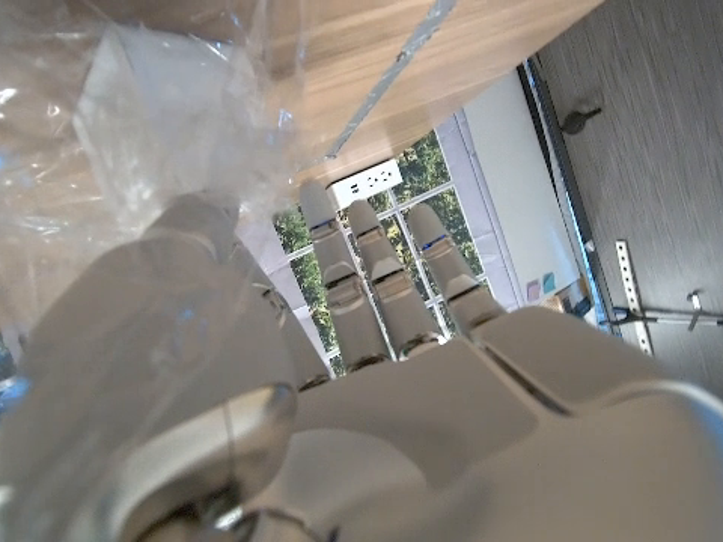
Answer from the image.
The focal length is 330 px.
camera range to the spot at pixel x=711, y=184 - 1.28 m
the spot at pixel x=705, y=334 depth value - 1.48 m
closer one (the spot at pixel x=654, y=223, the spot at pixel x=549, y=297) - The spot at pixel x=654, y=223
the spot at pixel x=624, y=73 distance from viewpoint - 1.35 m
the spot at pixel x=628, y=106 depth from viewpoint - 1.38 m
the spot at pixel x=692, y=89 distance from lens - 1.22 m
